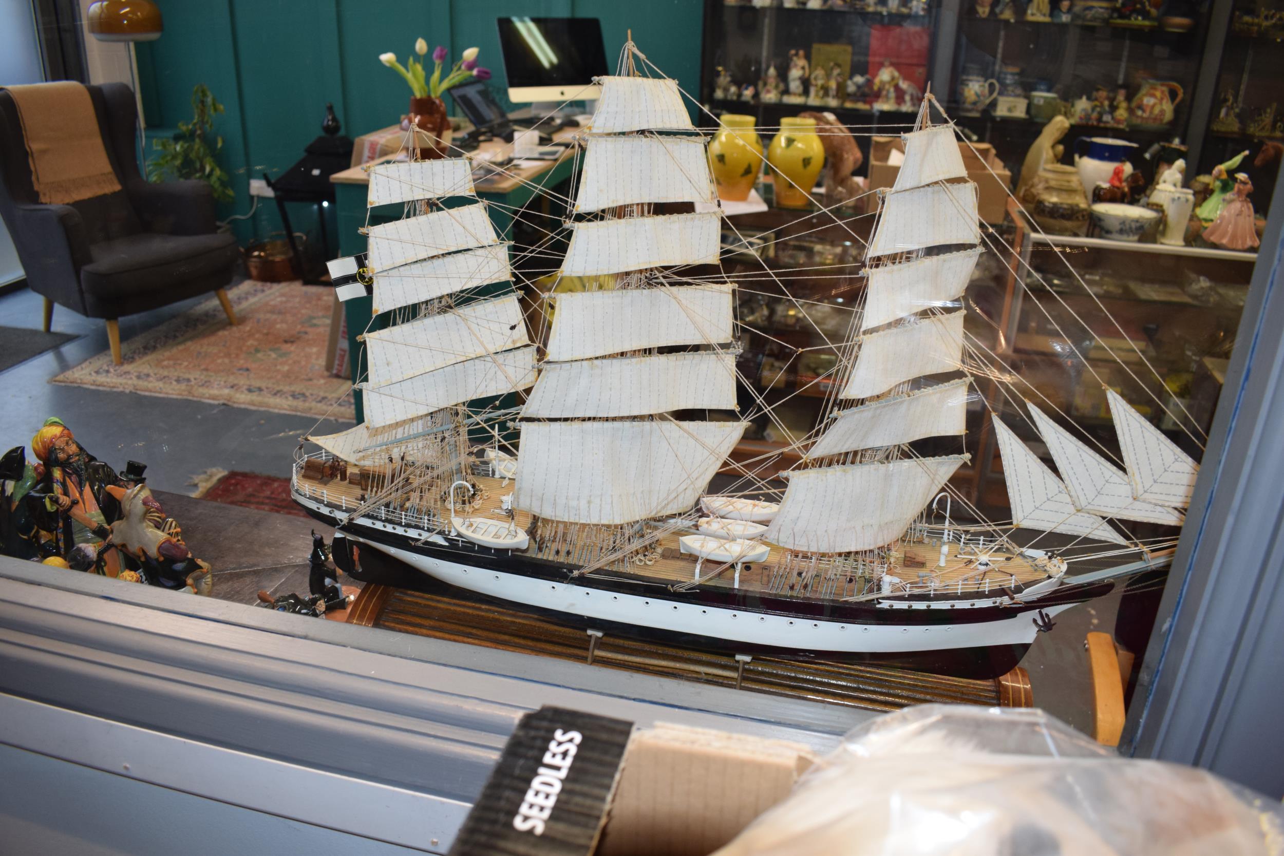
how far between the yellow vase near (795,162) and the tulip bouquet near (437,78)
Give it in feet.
4

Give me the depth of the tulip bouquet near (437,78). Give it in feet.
12

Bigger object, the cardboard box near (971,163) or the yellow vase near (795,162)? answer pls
cardboard box

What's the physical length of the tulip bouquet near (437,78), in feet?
1

